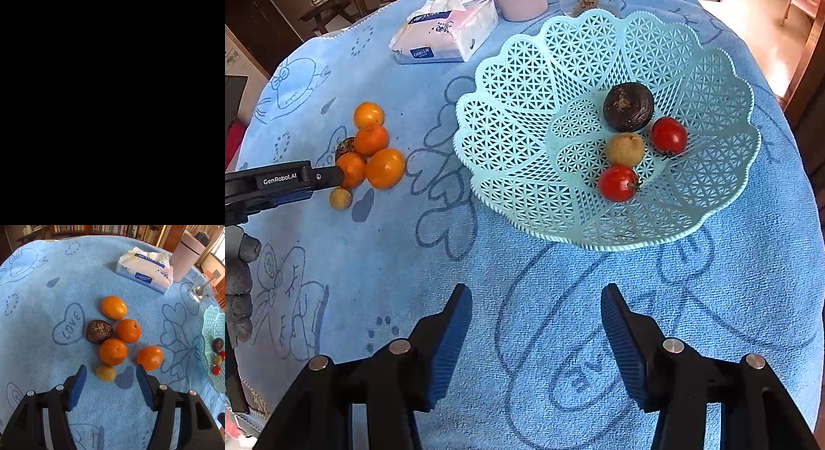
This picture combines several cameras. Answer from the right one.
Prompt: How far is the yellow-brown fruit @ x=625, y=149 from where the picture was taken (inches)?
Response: Its depth is about 7.4 inches.

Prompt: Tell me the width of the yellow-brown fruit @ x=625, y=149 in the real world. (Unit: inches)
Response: Around 1.1 inches across.

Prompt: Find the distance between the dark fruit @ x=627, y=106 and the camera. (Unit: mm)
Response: That's 198 millimetres.

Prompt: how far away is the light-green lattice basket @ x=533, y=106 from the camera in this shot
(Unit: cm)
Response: Looks like 24.2 centimetres.

